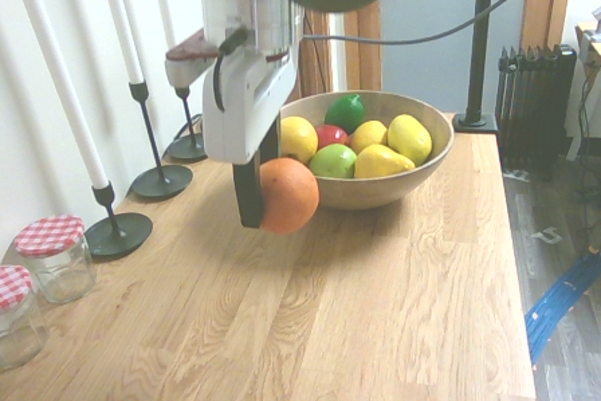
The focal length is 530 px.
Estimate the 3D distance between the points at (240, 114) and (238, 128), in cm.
1.1
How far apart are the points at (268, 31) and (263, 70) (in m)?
0.034
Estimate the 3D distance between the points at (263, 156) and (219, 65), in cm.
18.8
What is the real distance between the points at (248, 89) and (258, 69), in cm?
2.9
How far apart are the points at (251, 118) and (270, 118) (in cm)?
6.1
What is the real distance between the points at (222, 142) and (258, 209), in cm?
11.8
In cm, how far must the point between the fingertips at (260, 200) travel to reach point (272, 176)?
3.2
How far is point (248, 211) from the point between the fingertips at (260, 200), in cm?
3.9
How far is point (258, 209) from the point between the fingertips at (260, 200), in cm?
4.1
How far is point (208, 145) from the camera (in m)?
0.412
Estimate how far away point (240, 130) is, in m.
0.403
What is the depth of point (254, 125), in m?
0.430
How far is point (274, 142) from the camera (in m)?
0.548
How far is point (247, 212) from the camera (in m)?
0.512
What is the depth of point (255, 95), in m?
0.436
